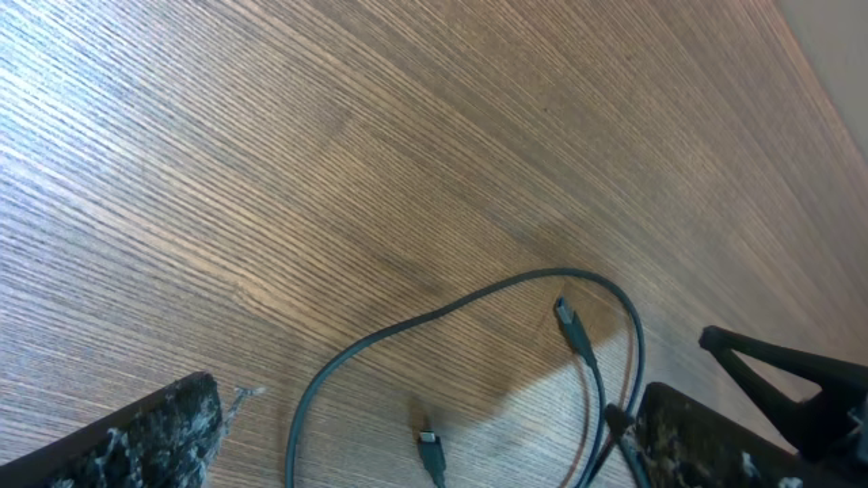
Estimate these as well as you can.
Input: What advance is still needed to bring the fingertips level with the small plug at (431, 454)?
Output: 9.7 centimeters
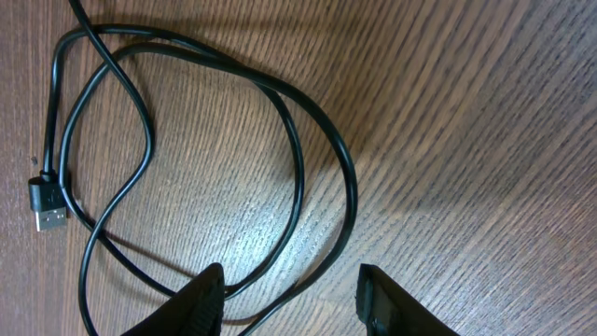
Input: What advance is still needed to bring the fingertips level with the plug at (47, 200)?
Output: 5.6 centimeters
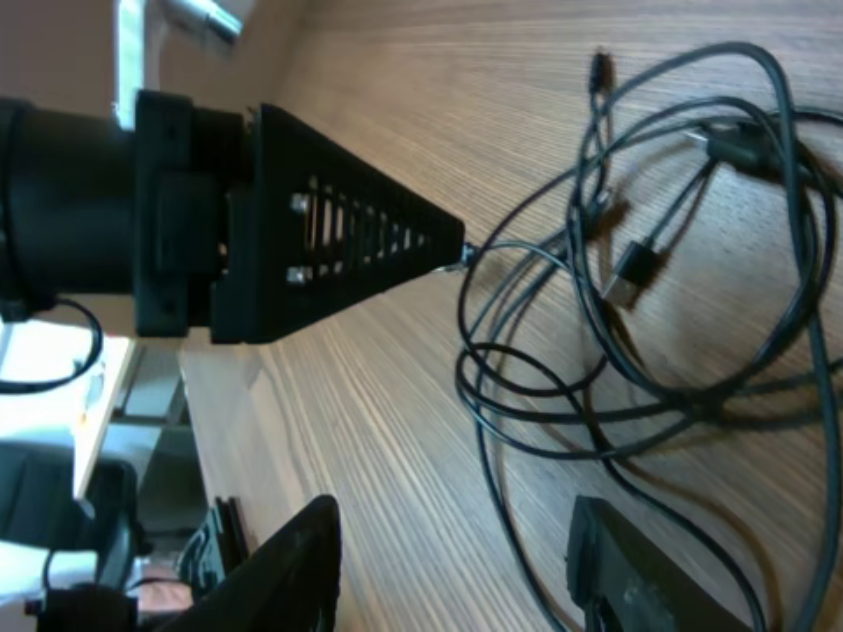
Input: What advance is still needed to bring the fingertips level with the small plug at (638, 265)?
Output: 16.3 centimeters
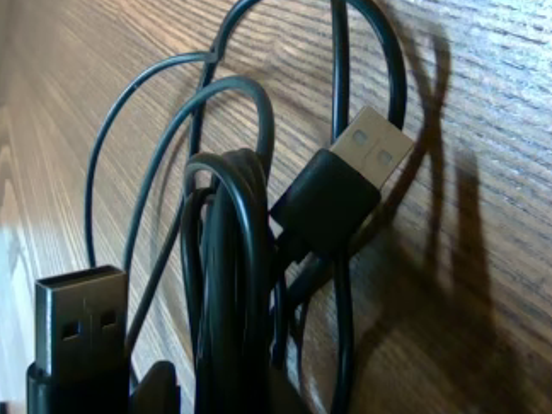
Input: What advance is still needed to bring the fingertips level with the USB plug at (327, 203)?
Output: 2.0 centimeters
